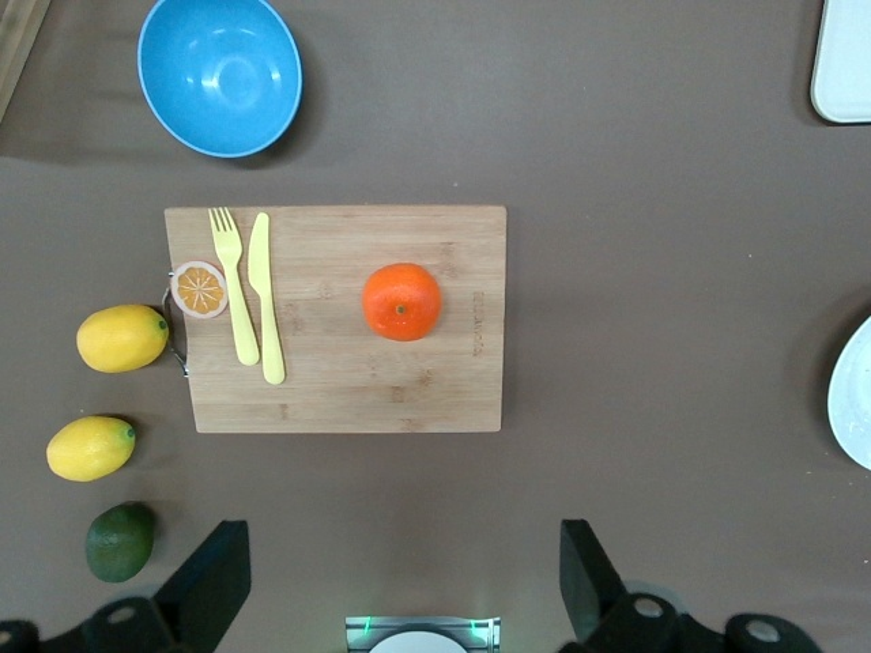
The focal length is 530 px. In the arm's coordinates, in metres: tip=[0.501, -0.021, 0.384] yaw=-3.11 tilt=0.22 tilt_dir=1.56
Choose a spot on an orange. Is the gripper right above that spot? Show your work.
Orange: at (400, 293)
Where the gripper would land: (430, 289)
Error right in the picture ~ -0.027 m
Error up in the picture ~ 0.000 m
Picture right, in the arm's axes = (cos(yaw), sin(yaw)) = (cos(-3.11), sin(-3.11)) = (-1.000, -0.032)
Picture up, in the arm's axes = (-sin(yaw), cos(yaw)) = (0.032, -1.000)
Move = error right * picture right + error up * picture up = -0.027 * (-1.000, -0.032) + 0.000 * (0.032, -1.000) = (0.027, 0.001) m
New position = tip + move = (0.501, -0.021) + (0.027, 0.001) = (0.528, -0.020) m
Distance to move = sqrt(0.027**2 + 0.001**2) = 0.027 m
Lined up (within 0.02 m)? 0.027 >= 0.02, so no
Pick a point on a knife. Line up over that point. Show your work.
Knife: at (259, 248)
Where the gripper would land: (430, 289)
Error right in the picture ~ -0.166 m
Error up in the picture ~ 0.035 m
Picture right, in the arm's axes = (cos(yaw), sin(yaw)) = (cos(-3.11), sin(-3.11)) = (-1.000, -0.032)
Picture up, in the arm's axes = (-sin(yaw), cos(yaw)) = (0.032, -1.000)
Move = error right * picture right + error up * picture up = -0.166 * (-1.000, -0.032) + 0.035 * (0.032, -1.000) = (0.167, -0.030) m
New position = tip + move = (0.501, -0.021) + (0.167, -0.030) = (0.668, -0.051) m
Distance to move = sqrt(0.167**2 + (-0.030)**2) = 0.170 m
Lined up before the move (within 0.02 m)? 0.170 >= 0.02, so no
